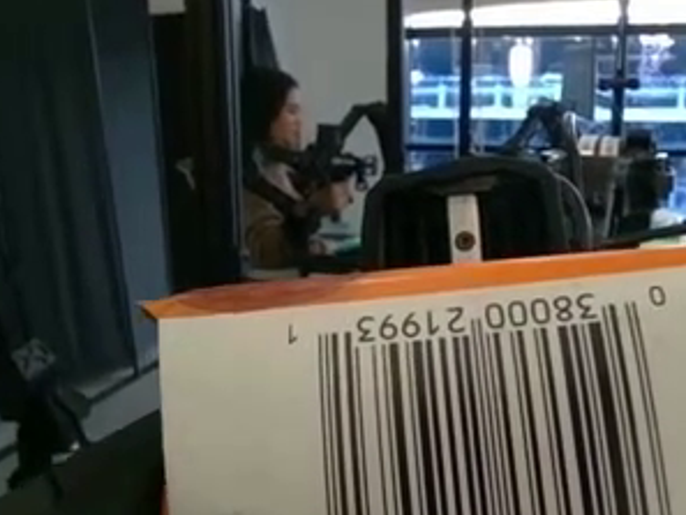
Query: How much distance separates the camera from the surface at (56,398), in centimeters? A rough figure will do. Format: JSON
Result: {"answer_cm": 79}
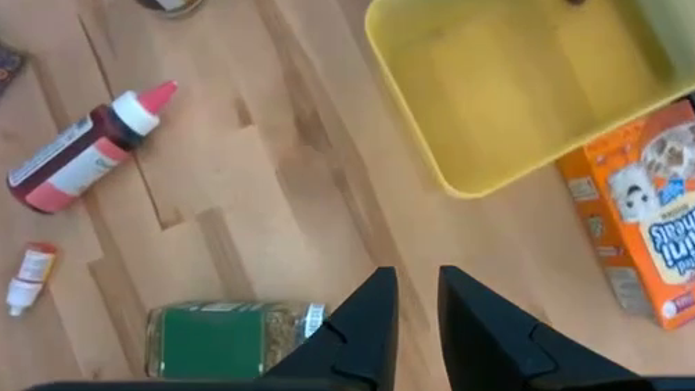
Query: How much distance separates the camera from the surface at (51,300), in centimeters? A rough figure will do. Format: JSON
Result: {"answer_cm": 32}
